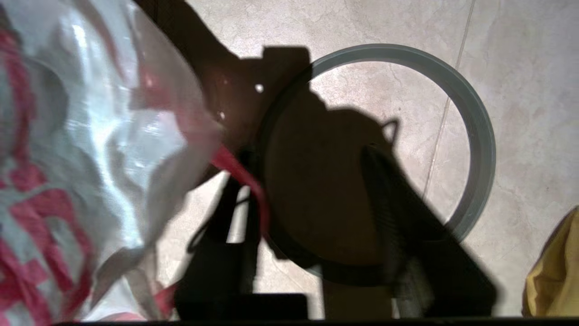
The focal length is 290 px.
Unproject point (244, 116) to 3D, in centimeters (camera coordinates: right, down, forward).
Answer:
(-4.6, -4.9, 29.7)

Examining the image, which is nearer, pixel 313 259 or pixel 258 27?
pixel 258 27

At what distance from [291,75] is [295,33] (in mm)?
39

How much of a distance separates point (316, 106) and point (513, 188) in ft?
0.814

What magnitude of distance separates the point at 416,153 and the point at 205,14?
0.256m

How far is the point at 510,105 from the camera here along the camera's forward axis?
310 mm

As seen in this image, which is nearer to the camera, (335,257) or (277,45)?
(277,45)

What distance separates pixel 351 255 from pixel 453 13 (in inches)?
10.84

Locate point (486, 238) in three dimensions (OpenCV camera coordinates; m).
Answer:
(0.234, 0.089, 0.344)

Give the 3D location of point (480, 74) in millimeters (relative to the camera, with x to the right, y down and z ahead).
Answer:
(198, -94, 301)

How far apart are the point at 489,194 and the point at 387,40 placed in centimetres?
19.8

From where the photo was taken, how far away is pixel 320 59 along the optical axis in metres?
0.285

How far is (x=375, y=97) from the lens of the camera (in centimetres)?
30.0

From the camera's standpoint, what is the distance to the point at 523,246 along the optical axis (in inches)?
13.71

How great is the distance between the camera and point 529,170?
328 mm

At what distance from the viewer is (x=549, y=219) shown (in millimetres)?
343

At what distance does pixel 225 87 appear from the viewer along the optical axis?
0.953ft

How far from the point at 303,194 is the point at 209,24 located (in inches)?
7.66

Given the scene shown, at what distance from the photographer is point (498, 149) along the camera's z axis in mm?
320

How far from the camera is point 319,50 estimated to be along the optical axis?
287 mm
